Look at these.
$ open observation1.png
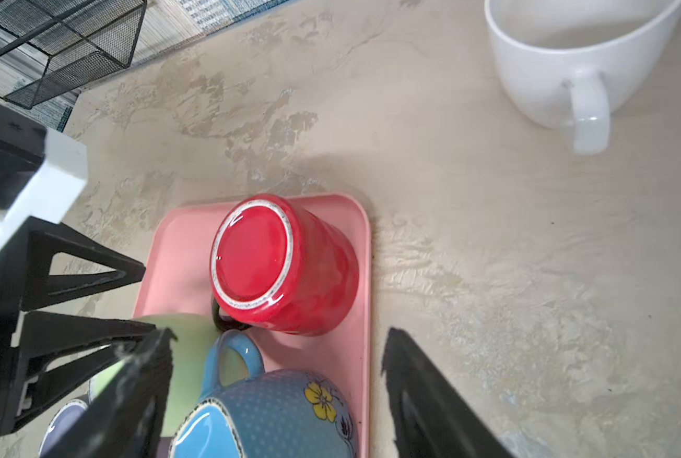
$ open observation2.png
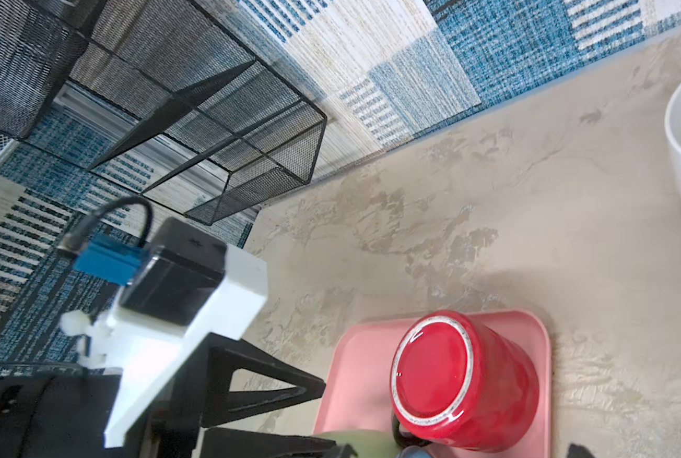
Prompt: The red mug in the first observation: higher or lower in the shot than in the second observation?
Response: Higher.

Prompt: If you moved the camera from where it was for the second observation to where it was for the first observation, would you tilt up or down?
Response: Down.

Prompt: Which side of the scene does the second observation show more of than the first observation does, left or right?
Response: Left.

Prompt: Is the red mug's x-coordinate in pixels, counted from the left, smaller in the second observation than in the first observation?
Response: No.

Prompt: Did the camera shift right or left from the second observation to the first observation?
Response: Right.

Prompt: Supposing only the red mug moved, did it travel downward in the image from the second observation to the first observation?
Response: No.

